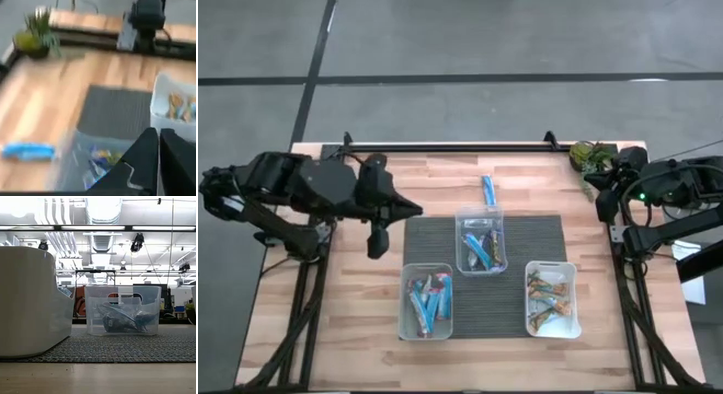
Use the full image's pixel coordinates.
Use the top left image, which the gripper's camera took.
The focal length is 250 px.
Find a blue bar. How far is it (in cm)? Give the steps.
Location: (29, 151)
Edges: (1, 151), (55, 151)
Span in the image = 55 - 1 = 54 px
True span ≈ 11.1 cm
Depth = focal length × true span / span in the image = 250 × 11.1 / 54 = 51.4 cm
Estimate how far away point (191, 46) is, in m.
0.761
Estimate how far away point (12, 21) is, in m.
2.185
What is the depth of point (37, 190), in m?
0.499
